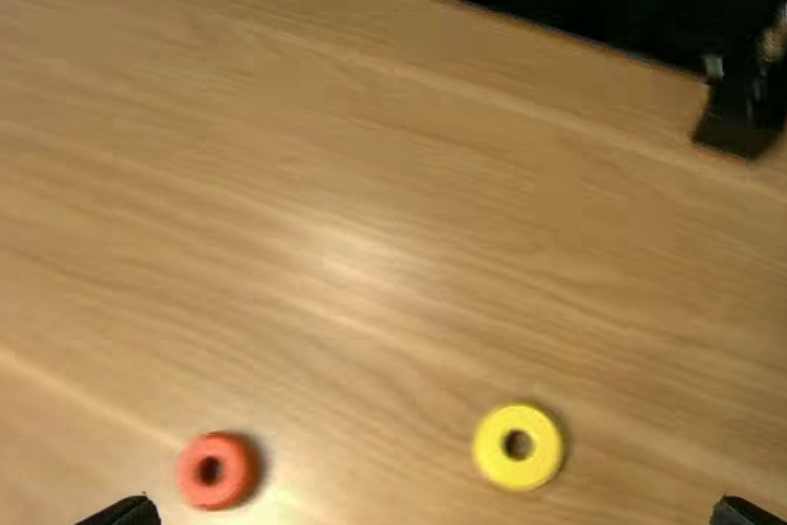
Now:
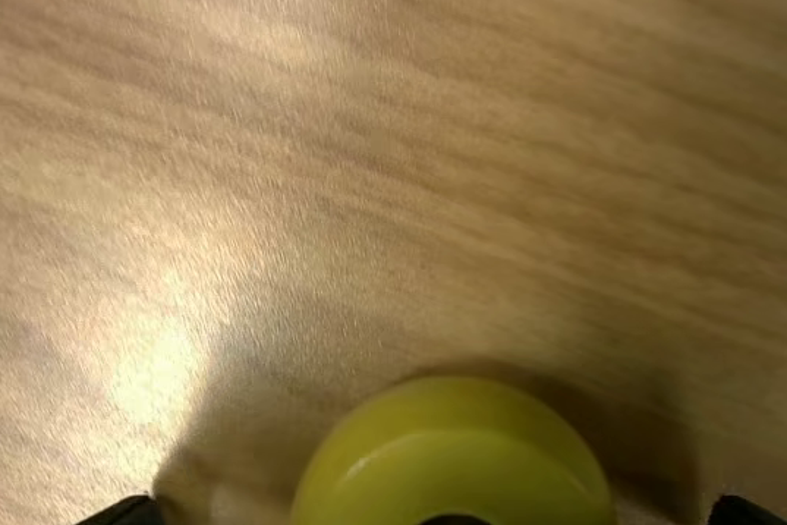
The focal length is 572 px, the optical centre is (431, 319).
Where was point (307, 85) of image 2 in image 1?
[483, 327]
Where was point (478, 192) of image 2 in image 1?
[526, 355]
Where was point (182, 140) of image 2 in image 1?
[450, 338]
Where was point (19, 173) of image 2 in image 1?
[406, 344]
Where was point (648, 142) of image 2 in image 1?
[572, 345]
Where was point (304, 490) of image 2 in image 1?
[479, 425]
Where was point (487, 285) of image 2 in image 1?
[528, 380]
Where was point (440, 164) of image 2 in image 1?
[516, 348]
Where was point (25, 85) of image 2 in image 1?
[412, 324]
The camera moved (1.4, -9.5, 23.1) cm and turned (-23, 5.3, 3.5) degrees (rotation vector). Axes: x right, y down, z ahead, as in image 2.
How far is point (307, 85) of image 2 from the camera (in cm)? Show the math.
In image 1: (483, 327)
Lens distortion: small
Corrected for the turn = (483, 327) rotated by (23, -5.3, -3.5) degrees = (424, 84)
Shift in x = 424 - 307 = 117 px
Pixels from centre = 424 - 431 = -7 px
Depth = (focal length * move right - pixels from centre * move ahead) / shift = (572 * 1.4 - (-7) * 23.1) / 117 = (800.8 - (-161.7)) / 117 = 962.5 / 117 = 8.2 cm
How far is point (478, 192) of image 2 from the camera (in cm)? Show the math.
In image 1: (526, 355)
Lens distortion: small
Corrected for the turn = (526, 355) rotated by (23, -5.3, -3.5) degrees = (470, 114)
Shift in y = 114 - 192 = -78 px
Pixels from centre = 114 - 319 = -205 px
Depth = (focal length * move down - pixels from centre * move ahead) / shift = (572 * (-9.5) - (-205) * 23.1) / (-78) = (-5434 - (-4735.5)) / (-78) = -698.5 / (-78) = 9.0 cm
